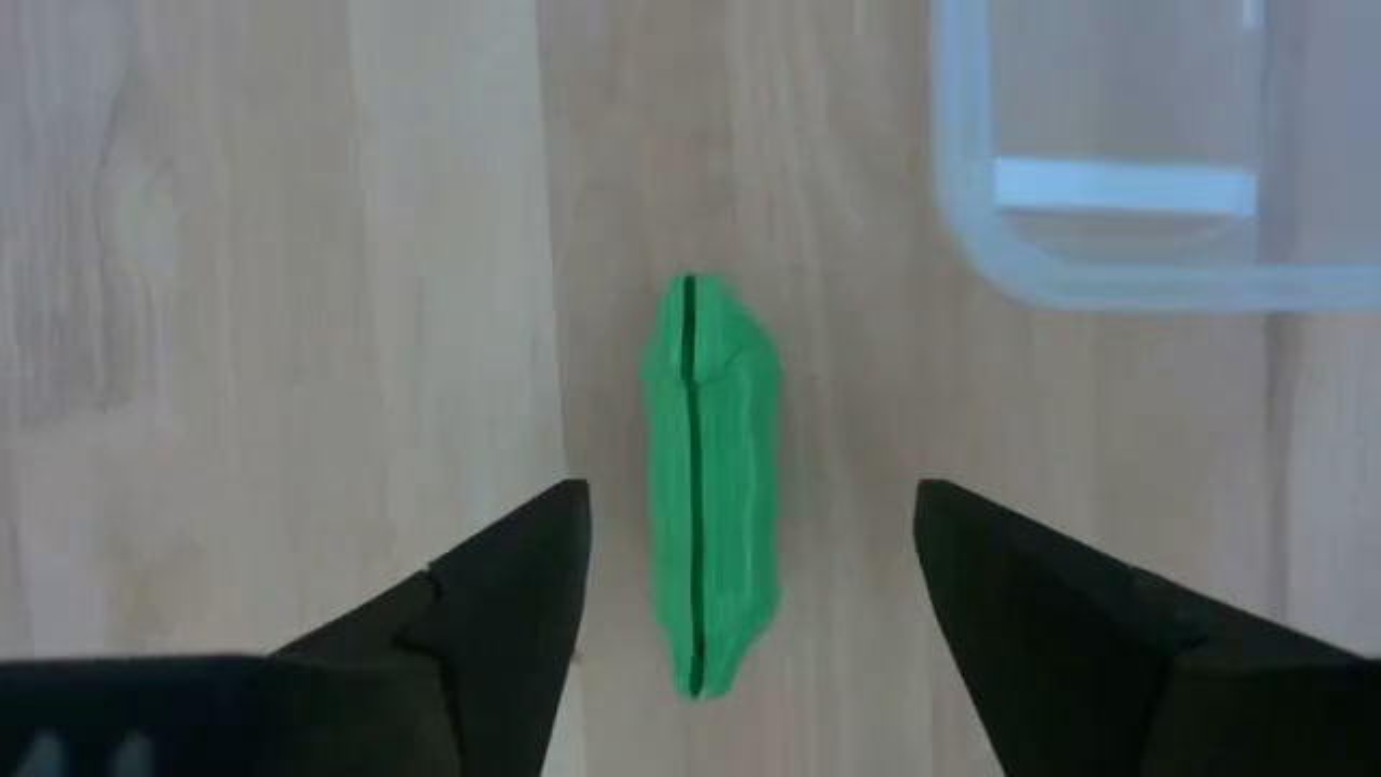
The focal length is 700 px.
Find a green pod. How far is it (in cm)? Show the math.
Location: (713, 367)
Endpoints: (712, 277), (712, 696)
Size in pixels = 696 - 277 = 419 px
Actual size ≈ 9.3 cm
Depth = focal length * actual size / size in pixels = 700 * 9.3 / 419 = 15.5 cm
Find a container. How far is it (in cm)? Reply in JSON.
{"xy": [1157, 126], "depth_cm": 17.7}
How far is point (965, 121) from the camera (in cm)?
17.6
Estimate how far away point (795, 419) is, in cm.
17.8
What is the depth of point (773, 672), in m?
0.18
